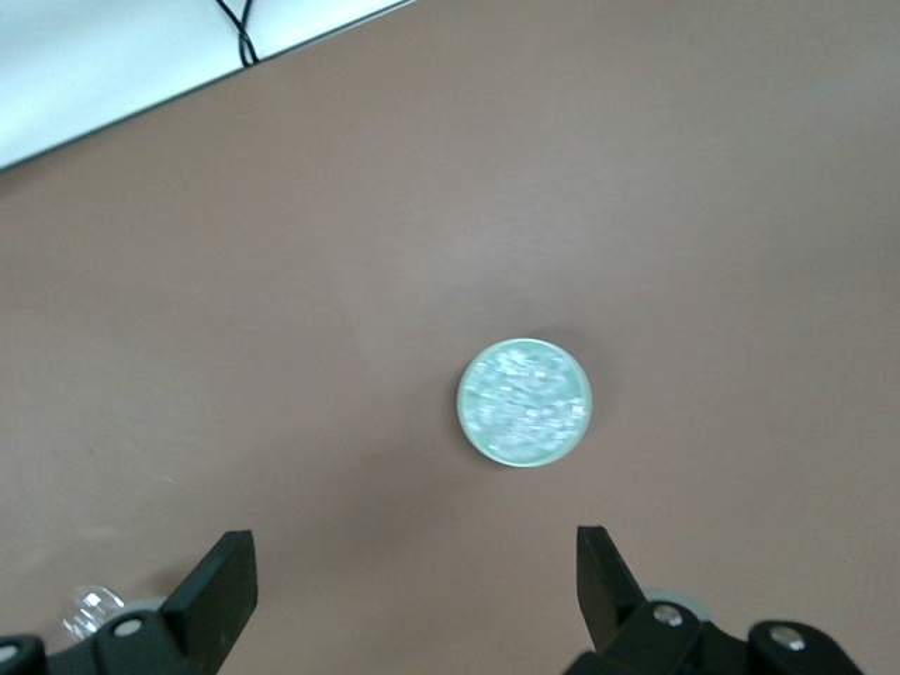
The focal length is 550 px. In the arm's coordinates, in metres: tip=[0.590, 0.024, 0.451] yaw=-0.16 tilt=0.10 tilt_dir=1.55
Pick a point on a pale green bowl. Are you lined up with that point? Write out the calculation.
Pale green bowl: pixel (523, 397)
Spot straight below the gripper: (445, 386)
Error right in the picture ≈ 0.082 m
Error up in the picture ≈ -0.009 m
Picture right, in the arm's axes = (cos(yaw), sin(yaw)) = (cos(-0.16), sin(-0.16)) = (0.987, -0.159)
Picture up, in the arm's axes = (-sin(yaw), cos(yaw)) = (0.159, 0.987)
Move = error right × picture right + error up × picture up = 0.082 × (0.987, -0.159) + (-0.009) × (0.159, 0.987) = (0.080, -0.022) m
Target = tip + move = (0.590, 0.024) + (0.080, -0.022) = (0.670, 0.002) m
Distance to move = √(0.080² + (-0.022)²) = 0.083 m
Lined up (within 0.02 m)? 0.083 ≥ 0.02, so no
